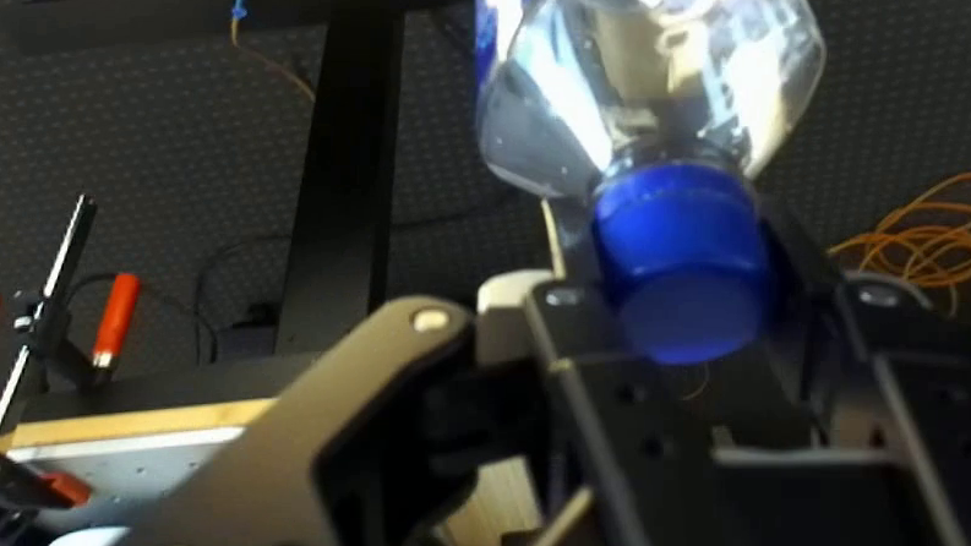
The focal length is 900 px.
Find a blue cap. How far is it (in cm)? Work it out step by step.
Location: (685, 262)
Edges: (664, 164), (706, 361)
Apparent span = sqrt((706 - 664)**2 + (361 - 164)**2) = 201 px
True span ~ 3.6 cm
Distance from the camera = focal length * true span / apparent span = 900 * 3.6 / 201 = 16.1 cm
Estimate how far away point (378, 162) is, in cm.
88.3
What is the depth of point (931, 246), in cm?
169.8
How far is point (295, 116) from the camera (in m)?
1.39
